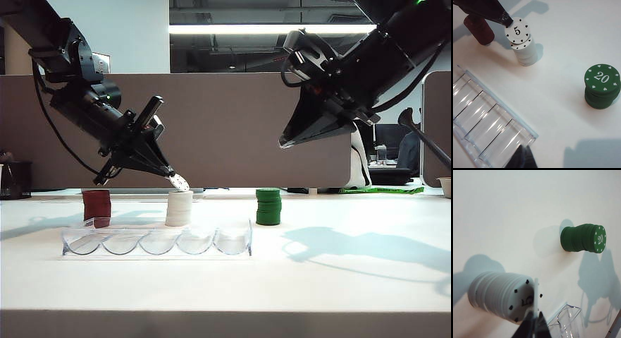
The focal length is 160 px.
Measured from the camera, pixel (532, 323) is 86 mm away.
The photo places the chip at (501, 293) at a depth of 122 mm.
The estimated depth of pixel (562, 232) from the camera is 237 mm.
The estimated depth of pixel (559, 177) from the camera is 224 mm.
The photo places pixel (560, 262) at a depth of 241 mm.
The camera sees pixel (587, 309) at a depth of 320 mm.
